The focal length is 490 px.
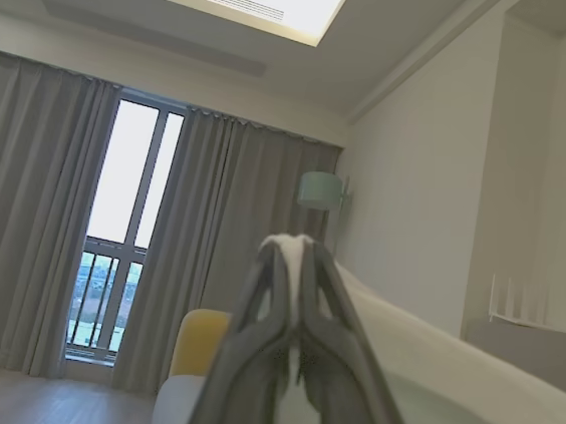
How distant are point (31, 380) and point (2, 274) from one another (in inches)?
28.26

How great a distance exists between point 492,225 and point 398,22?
136.7 centimetres

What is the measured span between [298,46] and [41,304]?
233.7 cm

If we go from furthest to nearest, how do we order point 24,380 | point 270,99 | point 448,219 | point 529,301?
point 270,99 > point 24,380 > point 448,219 > point 529,301

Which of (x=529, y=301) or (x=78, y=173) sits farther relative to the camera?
(x=78, y=173)

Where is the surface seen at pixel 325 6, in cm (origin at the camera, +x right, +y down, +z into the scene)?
(24.5, -118.1, 281.3)

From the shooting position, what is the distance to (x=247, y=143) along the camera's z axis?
12.050 feet

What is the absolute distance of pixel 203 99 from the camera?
3.558 m

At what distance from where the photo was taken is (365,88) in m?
3.365

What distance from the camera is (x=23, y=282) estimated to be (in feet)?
10.409

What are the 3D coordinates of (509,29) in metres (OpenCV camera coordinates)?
(0.943, -0.763, 2.021)

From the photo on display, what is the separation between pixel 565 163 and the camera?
1.841 metres

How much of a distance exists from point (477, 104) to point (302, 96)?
178.0 centimetres

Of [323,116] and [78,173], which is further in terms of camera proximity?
[323,116]

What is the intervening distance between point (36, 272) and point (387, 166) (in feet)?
7.686

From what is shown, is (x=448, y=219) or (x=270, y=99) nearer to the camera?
(x=448, y=219)

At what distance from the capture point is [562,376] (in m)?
1.286

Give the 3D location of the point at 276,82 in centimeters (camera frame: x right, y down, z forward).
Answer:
(-4.6, -93.6, 355.5)

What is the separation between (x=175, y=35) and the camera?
3.217 meters

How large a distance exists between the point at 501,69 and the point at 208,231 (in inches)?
86.54

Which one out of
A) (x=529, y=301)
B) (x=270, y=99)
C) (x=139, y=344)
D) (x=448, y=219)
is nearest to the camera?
(x=529, y=301)

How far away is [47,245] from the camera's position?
3.246 m

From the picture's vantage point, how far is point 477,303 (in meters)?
1.785
